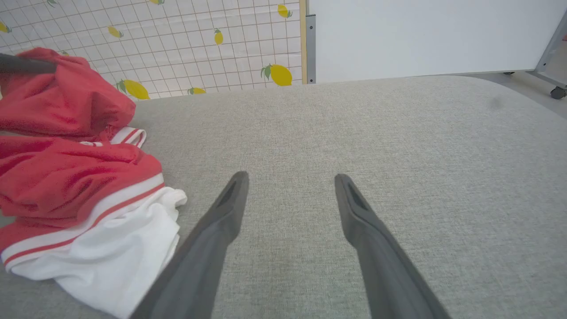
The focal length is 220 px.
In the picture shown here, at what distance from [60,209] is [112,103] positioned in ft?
0.394

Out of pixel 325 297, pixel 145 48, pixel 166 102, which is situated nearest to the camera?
pixel 325 297

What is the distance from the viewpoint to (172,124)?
11.24 inches

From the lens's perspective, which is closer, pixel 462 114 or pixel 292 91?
pixel 462 114

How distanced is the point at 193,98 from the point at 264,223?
287mm

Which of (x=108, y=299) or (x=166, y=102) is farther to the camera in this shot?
(x=166, y=102)

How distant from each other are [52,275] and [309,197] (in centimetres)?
18.8

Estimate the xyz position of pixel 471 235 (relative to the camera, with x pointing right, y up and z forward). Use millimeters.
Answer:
(125, -51, 142)

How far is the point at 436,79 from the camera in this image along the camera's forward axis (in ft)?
1.154

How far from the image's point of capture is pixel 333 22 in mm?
880

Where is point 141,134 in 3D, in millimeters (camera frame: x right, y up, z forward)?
(-171, 30, 259)

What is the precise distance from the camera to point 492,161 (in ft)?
0.637

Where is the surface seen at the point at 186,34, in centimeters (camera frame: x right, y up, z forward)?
(-33.9, 43.0, 74.1)

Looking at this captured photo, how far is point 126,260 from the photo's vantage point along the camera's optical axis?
14.0 cm

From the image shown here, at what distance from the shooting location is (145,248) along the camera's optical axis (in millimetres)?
141

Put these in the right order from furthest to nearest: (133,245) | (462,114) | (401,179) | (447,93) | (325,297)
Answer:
(447,93) → (462,114) → (401,179) → (133,245) → (325,297)

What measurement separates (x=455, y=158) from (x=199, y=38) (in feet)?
2.718

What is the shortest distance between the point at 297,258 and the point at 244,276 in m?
0.035

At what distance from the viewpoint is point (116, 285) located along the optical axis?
0.131 metres

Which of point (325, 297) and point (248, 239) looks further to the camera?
point (248, 239)

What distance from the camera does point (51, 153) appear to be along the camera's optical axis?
0.164 m

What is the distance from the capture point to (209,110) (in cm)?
31.4

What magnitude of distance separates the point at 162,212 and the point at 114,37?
35.41 inches
